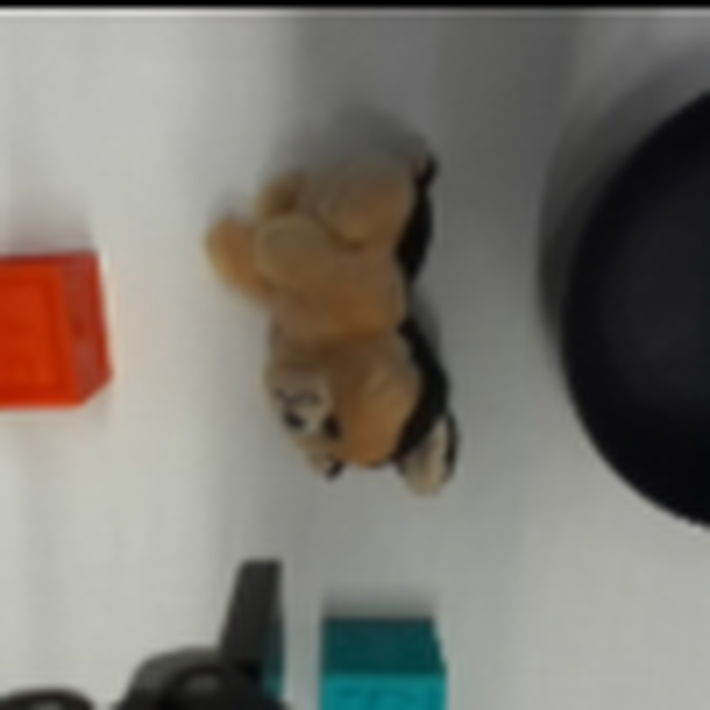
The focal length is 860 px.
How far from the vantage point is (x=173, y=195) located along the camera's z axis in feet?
1.221

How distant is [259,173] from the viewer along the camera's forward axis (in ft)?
1.218

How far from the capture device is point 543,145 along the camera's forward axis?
1.216ft

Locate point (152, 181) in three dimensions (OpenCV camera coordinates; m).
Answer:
(-0.084, -0.072, 0.371)

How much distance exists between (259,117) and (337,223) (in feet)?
0.266

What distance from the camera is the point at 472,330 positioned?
38.3 cm

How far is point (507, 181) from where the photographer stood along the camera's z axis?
14.67 inches

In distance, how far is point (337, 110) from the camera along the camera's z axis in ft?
1.205

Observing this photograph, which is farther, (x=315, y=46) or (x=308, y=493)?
(x=308, y=493)

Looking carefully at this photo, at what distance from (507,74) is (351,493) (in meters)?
0.191

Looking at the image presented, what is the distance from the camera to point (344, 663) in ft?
1.204

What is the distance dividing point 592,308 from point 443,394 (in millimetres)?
80

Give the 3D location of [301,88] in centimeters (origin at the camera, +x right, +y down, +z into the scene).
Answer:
(-2.1, -10.7, 36.6)

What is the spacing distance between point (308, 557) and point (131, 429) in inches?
3.99

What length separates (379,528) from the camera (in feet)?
1.306

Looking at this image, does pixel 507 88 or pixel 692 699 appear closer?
pixel 507 88

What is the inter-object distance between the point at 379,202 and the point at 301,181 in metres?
0.045

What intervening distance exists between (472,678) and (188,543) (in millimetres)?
156

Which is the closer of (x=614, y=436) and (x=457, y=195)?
(x=614, y=436)

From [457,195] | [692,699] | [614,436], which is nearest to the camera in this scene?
[614,436]

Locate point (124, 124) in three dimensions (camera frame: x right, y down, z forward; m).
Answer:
(-0.094, -0.093, 0.367)

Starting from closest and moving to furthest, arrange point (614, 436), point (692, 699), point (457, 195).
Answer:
1. point (614, 436)
2. point (457, 195)
3. point (692, 699)

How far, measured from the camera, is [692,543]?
0.401m
